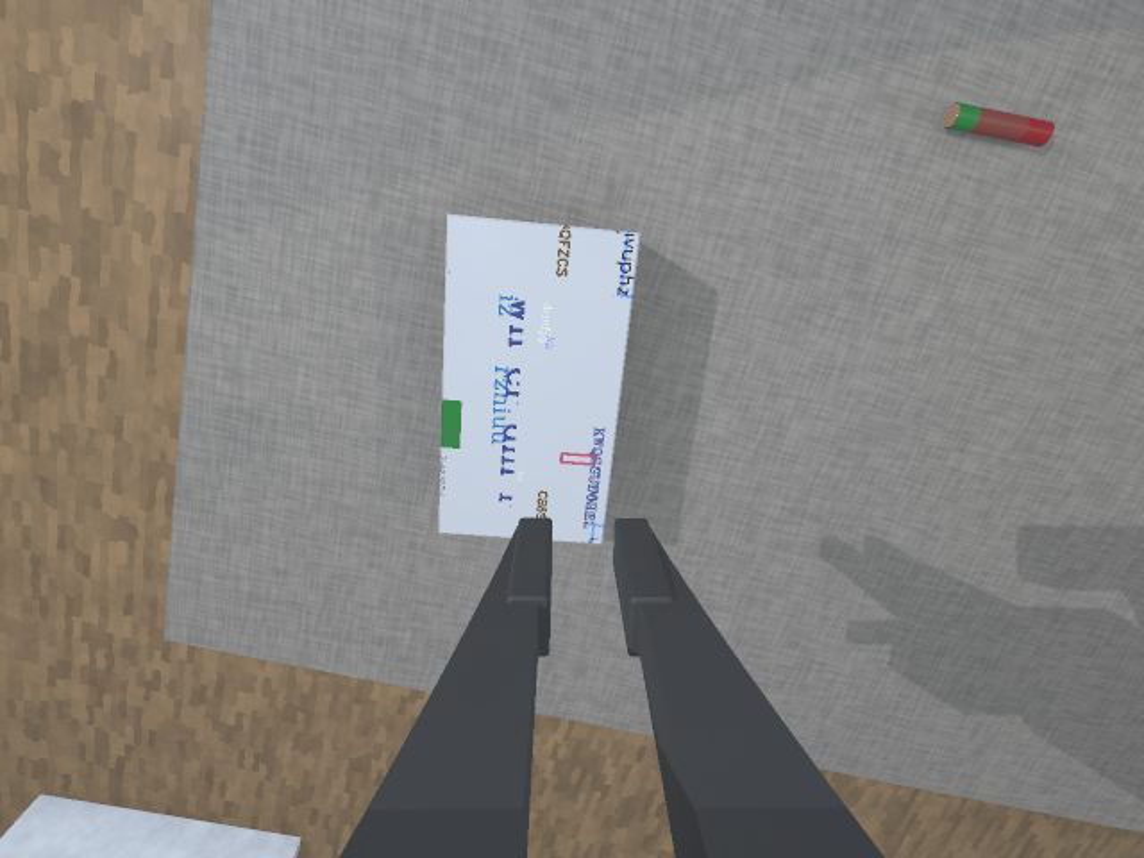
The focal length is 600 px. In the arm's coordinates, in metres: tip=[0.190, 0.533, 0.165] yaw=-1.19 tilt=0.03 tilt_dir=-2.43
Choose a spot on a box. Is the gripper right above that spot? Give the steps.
Box: pixel (531, 374)
Where the gripper would land: (569, 395)
Offset right in the picture ≈ -0.015 m
Offset up in the picture ≈ 0.008 m
Picture right, in the arm's axes = (cos(yaw), sin(yaw)) = (cos(-1.19), sin(-1.19)) = (0.372, -0.928)
Picture up, in the arm's axes = (-sin(yaw), cos(yaw)) = (0.928, 0.372)
Move = offset right * picture right + offset up * picture up = -0.015 * (0.372, -0.928) + 0.008 * (0.928, 0.372) = (0.002, 0.017) m
Goal = tip + move = (0.190, 0.533) + (0.002, 0.017) = (0.192, 0.550) m
Distance to move = sqrt(0.002^2 + 0.017^2) = 0.017 m
Lined up (within 0.02 m)? 0.017 < 0.02, so yes
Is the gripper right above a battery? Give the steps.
Battery: pixel (998, 124)
Where the gripper would land: (569, 395)
Offset right in the picture ≈ 0.184 m
Offset up in the picture ≈ 0.110 m
Picture right, in the arm's axes = (cos(yaw), sin(yaw)) = (cos(-1.19), sin(-1.19)) = (0.372, -0.928)
Picture up, in the arm's axes = (-sin(yaw), cos(yaw)) = (0.928, 0.372)
Move = offset right * picture right + offset up * picture up = 0.184 * (0.372, -0.928) + 0.110 * (0.928, 0.372) = (0.171, -0.130) m
Goal = tip + move = (0.190, 0.533) + (0.171, -0.130) = (0.361, 0.403) m
Distance to move = sqrt(0.171^2 + (-0.130)^2) = 0.215 m
Lined up (within 0.02 m)? 0.215 >= 0.02, so no
